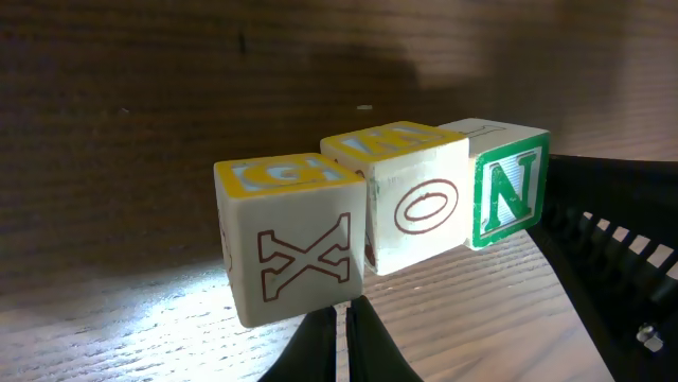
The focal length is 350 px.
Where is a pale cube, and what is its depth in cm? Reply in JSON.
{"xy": [290, 196], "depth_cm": 6.8}
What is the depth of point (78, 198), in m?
0.08
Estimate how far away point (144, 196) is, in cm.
8.4
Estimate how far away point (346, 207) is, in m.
0.07
